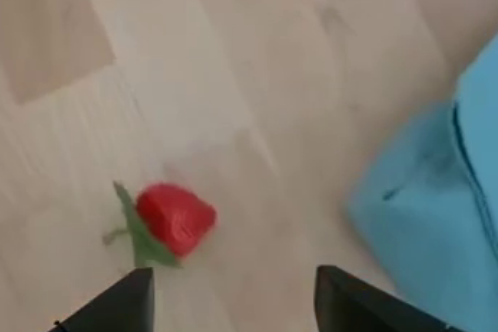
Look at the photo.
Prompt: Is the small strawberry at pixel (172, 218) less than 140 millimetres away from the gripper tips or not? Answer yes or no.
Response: Yes

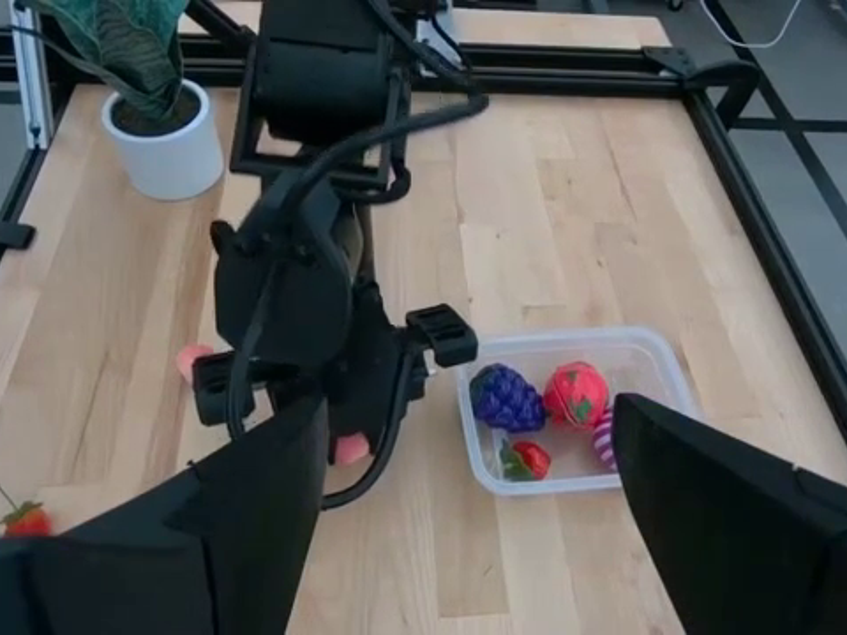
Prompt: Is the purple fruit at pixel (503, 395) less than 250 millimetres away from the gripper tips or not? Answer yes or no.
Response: No

